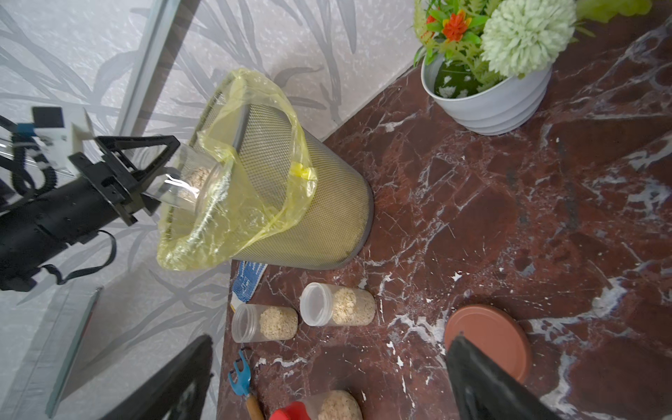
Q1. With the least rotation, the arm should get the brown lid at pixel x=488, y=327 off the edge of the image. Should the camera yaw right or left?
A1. left

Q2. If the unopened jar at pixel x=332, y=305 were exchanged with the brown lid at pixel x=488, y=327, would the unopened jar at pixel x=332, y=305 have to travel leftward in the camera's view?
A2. no

